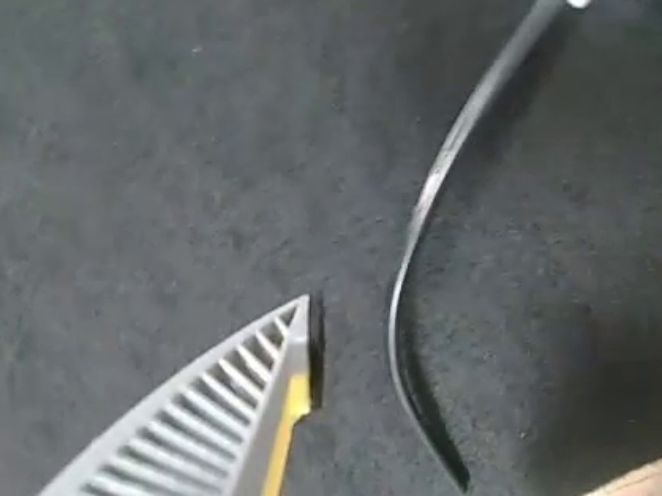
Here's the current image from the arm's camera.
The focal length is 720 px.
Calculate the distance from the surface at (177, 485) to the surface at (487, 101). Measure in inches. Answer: About 4.2 in apart.
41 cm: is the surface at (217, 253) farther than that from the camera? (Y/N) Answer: N
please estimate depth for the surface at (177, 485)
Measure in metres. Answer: Somewhere near 0.088 m.
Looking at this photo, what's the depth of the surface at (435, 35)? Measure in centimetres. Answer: About 15.7 cm.
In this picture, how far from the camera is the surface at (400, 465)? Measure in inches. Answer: 7.4 in or so.
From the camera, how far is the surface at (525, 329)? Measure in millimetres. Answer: Estimated at 172 mm.
